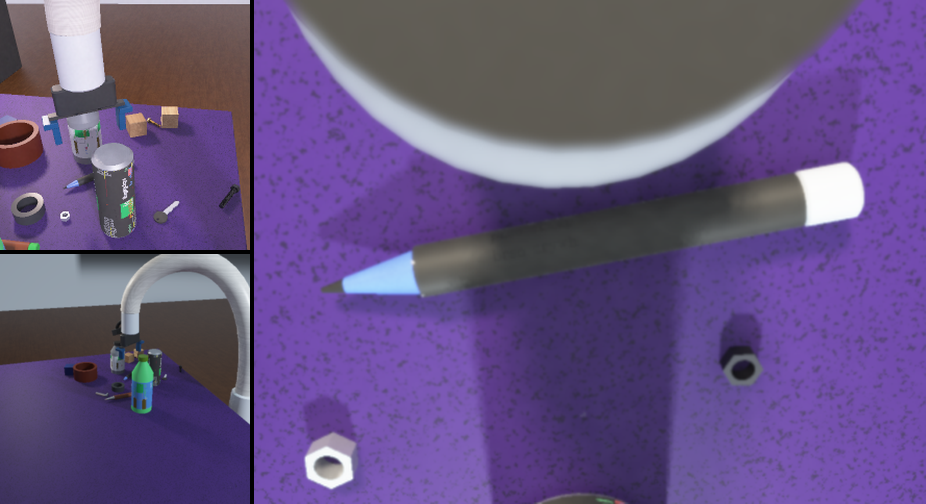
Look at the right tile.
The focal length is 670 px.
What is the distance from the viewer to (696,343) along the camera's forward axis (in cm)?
18.7

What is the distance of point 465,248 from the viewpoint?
0.529ft

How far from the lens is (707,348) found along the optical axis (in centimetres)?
18.8

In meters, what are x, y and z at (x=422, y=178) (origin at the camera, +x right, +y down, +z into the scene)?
(-0.042, -0.018, 0.165)

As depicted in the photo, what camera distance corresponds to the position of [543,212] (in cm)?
17.0

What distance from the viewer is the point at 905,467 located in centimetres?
20.7

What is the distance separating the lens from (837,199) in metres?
0.159

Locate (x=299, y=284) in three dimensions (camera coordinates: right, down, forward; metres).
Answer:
(-0.077, 0.009, 0.174)

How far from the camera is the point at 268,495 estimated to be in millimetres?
201

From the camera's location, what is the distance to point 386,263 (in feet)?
0.541

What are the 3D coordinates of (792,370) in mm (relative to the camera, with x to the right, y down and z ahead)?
(57, 33, 192)

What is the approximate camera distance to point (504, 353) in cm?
18.5
